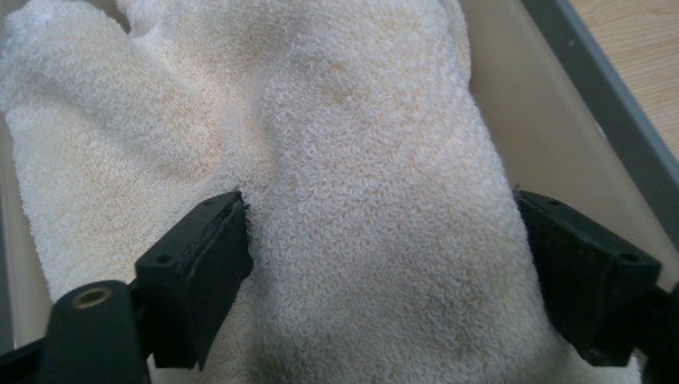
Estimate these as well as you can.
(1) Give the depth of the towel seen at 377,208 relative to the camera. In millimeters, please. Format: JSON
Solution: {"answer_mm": 76}
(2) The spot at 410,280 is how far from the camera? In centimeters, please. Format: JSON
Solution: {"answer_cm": 7.4}
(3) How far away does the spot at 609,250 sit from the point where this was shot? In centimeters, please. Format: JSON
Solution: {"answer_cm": 6.5}
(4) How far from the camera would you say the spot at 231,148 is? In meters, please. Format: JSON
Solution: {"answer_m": 0.091}
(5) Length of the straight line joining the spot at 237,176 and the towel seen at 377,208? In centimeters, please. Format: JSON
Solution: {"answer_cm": 3.7}
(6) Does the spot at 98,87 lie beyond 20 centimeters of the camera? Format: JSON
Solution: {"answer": false}
